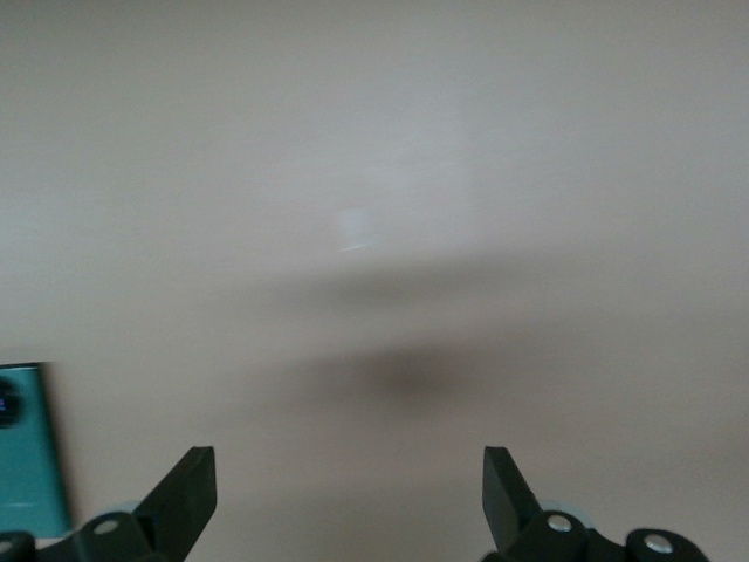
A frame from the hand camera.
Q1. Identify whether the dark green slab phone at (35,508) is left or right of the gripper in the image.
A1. Looks like left.

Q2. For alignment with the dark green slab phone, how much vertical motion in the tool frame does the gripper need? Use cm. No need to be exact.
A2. It's 15cm down.

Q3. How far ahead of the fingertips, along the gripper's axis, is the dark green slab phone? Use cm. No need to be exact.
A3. About 22cm, forward only.

